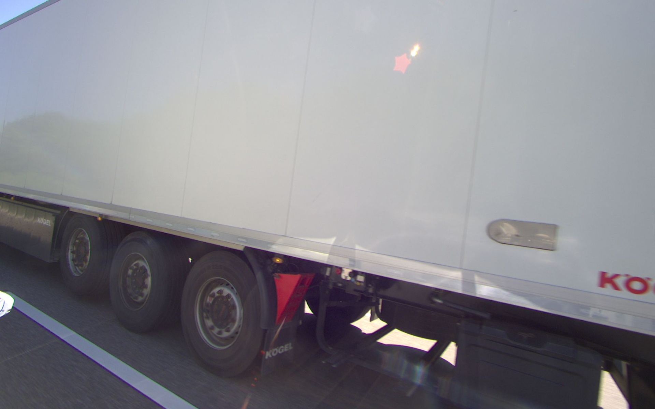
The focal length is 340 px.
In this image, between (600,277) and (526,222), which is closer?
(600,277)

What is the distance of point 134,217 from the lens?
3457mm

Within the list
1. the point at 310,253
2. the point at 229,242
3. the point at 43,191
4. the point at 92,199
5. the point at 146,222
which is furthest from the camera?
the point at 43,191

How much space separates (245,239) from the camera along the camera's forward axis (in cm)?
268

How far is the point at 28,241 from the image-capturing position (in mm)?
4932

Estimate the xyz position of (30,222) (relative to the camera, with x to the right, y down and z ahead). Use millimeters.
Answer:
(-4313, 126, 4871)

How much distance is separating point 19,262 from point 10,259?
254mm

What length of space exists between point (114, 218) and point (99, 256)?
647mm

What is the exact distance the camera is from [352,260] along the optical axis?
2099 millimetres

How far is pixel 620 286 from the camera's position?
1506 mm

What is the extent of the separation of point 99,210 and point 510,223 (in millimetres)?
4131

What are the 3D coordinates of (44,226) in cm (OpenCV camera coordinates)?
(-392, 16, 463)

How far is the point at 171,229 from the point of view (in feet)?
10.3

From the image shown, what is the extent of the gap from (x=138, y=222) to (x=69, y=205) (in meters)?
1.60

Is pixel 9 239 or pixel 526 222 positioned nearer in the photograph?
pixel 526 222

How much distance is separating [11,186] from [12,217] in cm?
46

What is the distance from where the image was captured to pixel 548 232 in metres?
1.68

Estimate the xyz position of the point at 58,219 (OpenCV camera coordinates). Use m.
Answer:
(-3.57, 0.08, 4.44)

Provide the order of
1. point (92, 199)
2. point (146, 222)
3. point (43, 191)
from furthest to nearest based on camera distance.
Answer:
point (43, 191) > point (92, 199) > point (146, 222)

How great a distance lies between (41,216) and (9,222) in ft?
4.55

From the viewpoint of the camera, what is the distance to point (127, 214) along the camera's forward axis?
355 centimetres

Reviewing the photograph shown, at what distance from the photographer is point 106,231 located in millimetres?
3961

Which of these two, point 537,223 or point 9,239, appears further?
point 9,239
